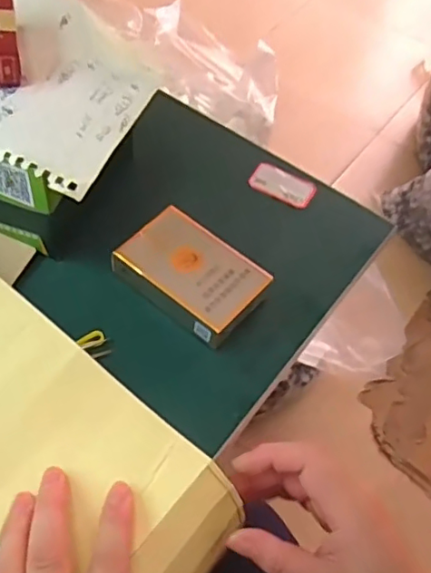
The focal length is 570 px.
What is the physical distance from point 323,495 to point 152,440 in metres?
0.10

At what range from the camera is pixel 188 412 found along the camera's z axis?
1.095 feet

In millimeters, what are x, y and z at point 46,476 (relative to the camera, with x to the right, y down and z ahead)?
(-90, 102, 292)

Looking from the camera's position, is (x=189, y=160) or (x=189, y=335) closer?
(x=189, y=335)

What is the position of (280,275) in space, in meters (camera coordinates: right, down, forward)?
(0.045, -0.007, 0.409)

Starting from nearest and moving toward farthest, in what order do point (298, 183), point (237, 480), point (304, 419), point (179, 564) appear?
point (179, 564)
point (237, 480)
point (298, 183)
point (304, 419)

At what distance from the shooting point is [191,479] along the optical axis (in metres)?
0.31

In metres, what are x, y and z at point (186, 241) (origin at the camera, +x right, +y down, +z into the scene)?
(-0.019, -0.028, 0.378)

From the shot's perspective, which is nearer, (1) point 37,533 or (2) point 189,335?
(1) point 37,533

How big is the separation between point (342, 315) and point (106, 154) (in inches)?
30.05

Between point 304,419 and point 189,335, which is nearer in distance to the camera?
point 189,335

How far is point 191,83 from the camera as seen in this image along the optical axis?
3.483ft

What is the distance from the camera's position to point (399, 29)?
1.85 meters

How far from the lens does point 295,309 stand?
1.278 ft

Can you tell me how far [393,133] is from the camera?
1592 mm

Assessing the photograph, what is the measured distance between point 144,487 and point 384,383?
98.1 centimetres

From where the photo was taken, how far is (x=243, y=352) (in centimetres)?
36.4

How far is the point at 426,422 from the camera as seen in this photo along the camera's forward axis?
113.5 cm

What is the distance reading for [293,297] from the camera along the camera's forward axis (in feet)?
1.30

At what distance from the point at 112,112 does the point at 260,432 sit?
0.83m

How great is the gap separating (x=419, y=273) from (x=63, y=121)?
3.758ft

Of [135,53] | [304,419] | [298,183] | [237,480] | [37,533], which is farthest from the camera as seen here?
[304,419]

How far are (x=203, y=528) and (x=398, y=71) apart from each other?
1828mm
